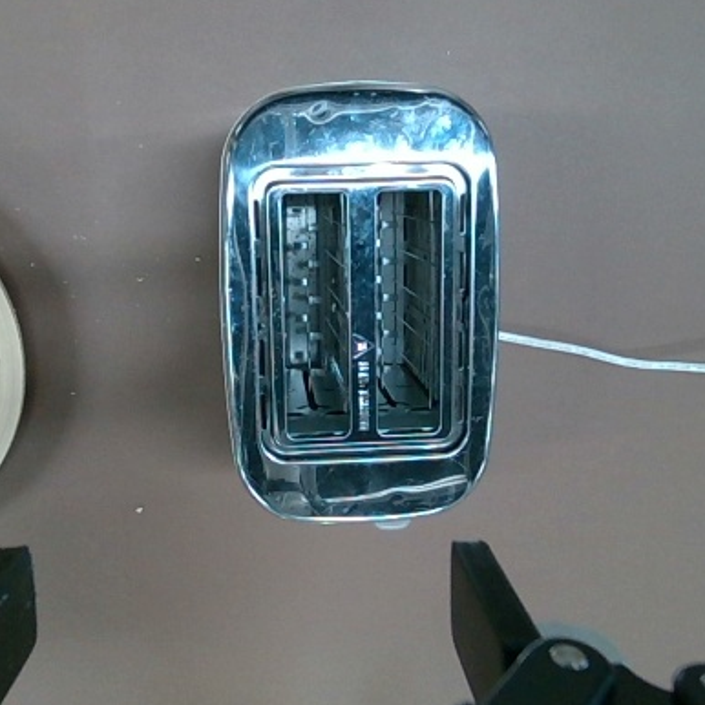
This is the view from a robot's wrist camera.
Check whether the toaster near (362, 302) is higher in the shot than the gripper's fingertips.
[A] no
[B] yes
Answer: B
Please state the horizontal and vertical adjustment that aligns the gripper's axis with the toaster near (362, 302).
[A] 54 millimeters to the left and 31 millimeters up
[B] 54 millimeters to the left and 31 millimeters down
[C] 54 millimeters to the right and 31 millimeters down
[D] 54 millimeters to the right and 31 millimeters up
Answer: D
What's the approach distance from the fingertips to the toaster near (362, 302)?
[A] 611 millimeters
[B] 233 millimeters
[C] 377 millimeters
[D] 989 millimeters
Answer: B
